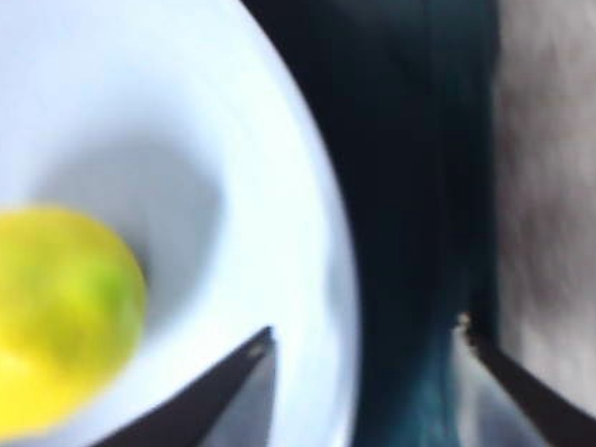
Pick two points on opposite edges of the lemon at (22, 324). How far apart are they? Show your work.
Real size ≈ 5.0 cm
Edge pixels: (22, 209), (22, 437)
Apparent size = 437 − 209 = 228 px
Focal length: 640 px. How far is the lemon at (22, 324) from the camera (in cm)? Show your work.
Distance from the camera = focal length × real size / apparent size = 640 × 5.0 / 228 = 14.0 cm
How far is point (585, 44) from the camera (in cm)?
13.1
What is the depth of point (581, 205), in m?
0.14
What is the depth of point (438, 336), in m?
0.15
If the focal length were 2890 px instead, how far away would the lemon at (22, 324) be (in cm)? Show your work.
Distance from the camera = focal length × real size / apparent size = 2890 × 5.0 / 228 = 63.4 cm
